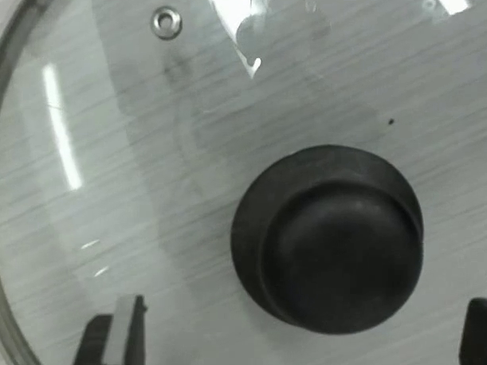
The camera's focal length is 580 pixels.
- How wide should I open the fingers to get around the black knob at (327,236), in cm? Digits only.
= 5.4
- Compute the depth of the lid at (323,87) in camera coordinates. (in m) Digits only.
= 0.207
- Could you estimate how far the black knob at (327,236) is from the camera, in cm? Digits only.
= 15.6
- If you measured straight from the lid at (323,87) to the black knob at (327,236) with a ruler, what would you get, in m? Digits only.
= 0.075
